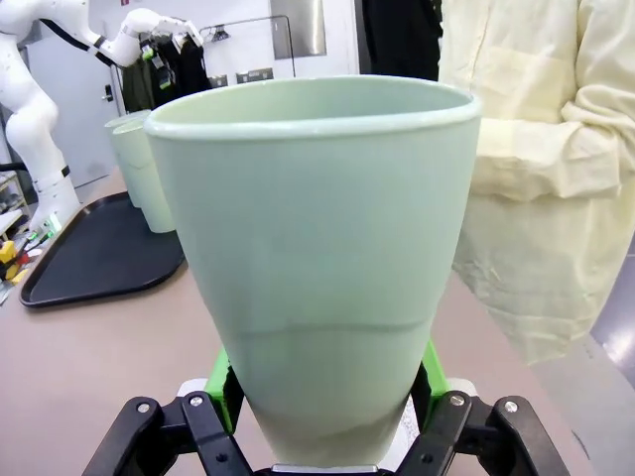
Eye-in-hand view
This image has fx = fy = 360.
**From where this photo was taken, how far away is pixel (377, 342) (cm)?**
8.4 centimetres.

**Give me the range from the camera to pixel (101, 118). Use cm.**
Pixel (101, 118) sits about 347.4 centimetres away.

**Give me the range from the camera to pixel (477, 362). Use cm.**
It's about 25.2 centimetres away.

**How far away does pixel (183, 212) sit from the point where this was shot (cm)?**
It's about 6.8 centimetres away.

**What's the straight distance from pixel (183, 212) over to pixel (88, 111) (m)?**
Looks like 4.543 metres.

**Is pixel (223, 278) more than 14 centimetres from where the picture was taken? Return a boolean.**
False

